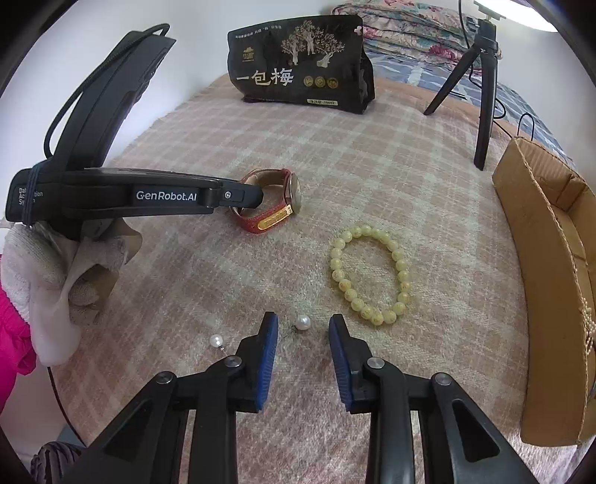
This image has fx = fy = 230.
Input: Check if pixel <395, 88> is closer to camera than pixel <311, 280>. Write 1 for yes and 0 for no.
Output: 0
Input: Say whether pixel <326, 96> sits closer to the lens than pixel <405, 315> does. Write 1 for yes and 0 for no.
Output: 0
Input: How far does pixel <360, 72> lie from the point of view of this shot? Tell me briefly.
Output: Around 21.0 centimetres.
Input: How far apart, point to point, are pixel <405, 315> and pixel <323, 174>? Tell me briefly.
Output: Approximately 13.8 centimetres.
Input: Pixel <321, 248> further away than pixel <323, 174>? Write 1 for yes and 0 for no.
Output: 0
